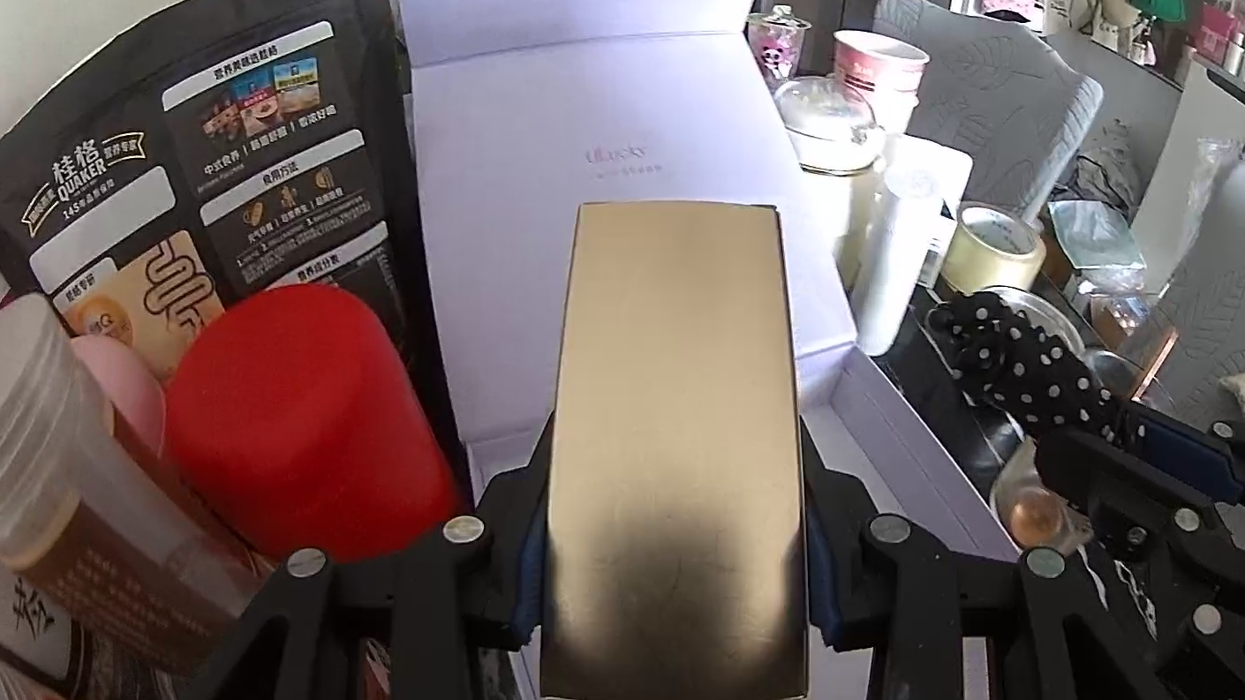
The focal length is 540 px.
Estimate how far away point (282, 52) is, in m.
0.177
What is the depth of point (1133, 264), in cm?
123.2
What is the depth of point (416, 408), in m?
0.197
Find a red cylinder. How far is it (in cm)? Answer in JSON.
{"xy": [298, 426], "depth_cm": 13.7}
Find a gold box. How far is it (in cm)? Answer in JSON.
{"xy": [675, 558], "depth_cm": 8.2}
